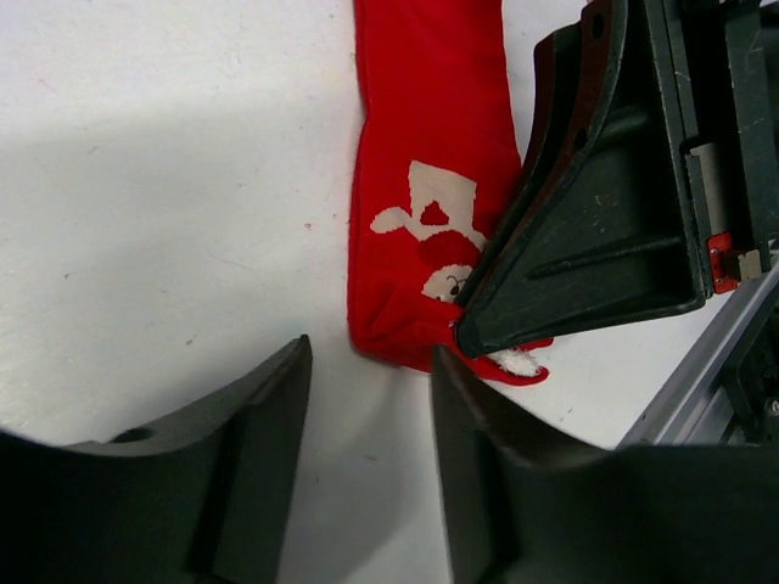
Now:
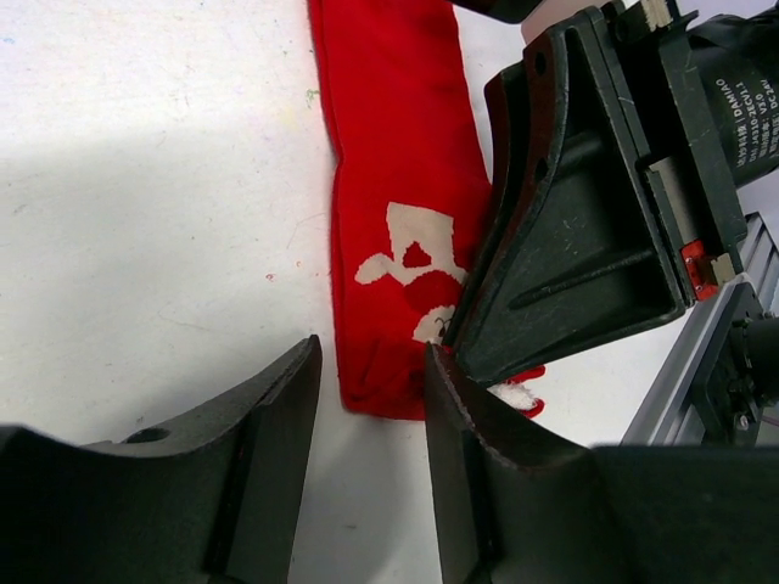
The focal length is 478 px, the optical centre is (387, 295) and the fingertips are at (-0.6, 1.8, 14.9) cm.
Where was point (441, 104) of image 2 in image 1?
[476, 69]
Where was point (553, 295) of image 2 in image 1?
[572, 270]
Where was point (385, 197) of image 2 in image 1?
[408, 156]
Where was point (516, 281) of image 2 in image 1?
[537, 252]
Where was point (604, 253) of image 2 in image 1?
[631, 234]
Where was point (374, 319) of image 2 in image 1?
[386, 268]
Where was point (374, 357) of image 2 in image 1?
[384, 304]
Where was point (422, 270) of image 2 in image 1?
[439, 229]
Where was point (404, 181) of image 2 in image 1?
[430, 143]
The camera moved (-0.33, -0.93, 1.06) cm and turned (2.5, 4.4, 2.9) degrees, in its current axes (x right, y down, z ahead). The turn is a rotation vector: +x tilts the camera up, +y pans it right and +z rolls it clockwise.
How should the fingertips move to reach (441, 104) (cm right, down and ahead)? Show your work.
Match in image 1: (476, 69)
Lens distortion: small, but the point shifts too little to triangulate reliably
Depth by eye ≈ 22.1 cm
Right of the camera = (x - centre x) × depth / focal length = (441 - 387) × 22.1 / 478 = 2.5 cm
Down from the camera = (y - centre y) × depth / focal length = (104 - 295) × 22.1 / 478 = -8.8 cm
Offset = (right, down, depth) - fingertips = (2.5, -8.8, 22.1) - (-0.6, 1.8, 14.9) = (3.1, -10.6, 7.2) cm
Between the fingers? no
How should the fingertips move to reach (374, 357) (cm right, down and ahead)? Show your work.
Match in image 1: (384, 304)
Lens distortion: small
With the camera's turn undone = (384, 304) rotated by (-2.5, -4.4, -2.9) degrees = (348, 326)
Shift in y = 326 - 357 = -31 px
Pixels from centre = 326 - 295 = 31 px
Depth = (focal length × move down - pixels from centre × move ahead) / shift = (478 × (-0.93) - 31 × 1.06) / (-31) = (-444.54 - 32.86) / (-31) = -477.4 / (-31) = 15.4 cm
Right of the camera = (x - centre x) × depth / focal length = (374 - 387) × 15.4 / 478 = -0.4 cm
Down from the camera = (y - centre y) × depth / focal length = (357 - 295) × 15.4 / 478 = 2.0 cm
Offset = (right, down, depth) - fingertips = (-0.4, 2.0, 15.4) - (-0.6, 1.8, 14.9) = (0.2, 0.2, 0.5) cm
Between the fingers? yes
